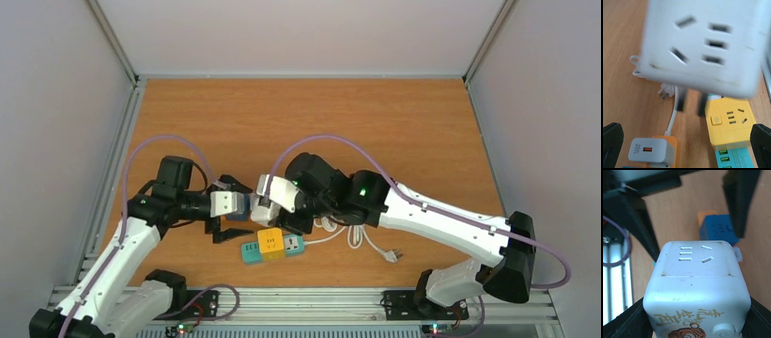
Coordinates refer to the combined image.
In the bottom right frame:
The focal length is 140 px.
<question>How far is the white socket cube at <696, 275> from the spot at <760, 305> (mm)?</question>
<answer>37</answer>
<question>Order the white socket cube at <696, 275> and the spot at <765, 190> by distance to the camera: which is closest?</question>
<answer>white socket cube at <696, 275></answer>
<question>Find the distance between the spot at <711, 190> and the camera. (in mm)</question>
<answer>384</answer>
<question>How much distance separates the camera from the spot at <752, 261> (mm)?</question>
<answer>330</answer>
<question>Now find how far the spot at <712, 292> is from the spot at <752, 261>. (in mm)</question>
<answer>302</answer>
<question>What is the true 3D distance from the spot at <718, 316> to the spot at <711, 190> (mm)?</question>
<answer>390</answer>
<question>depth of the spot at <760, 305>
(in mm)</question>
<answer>70</answer>
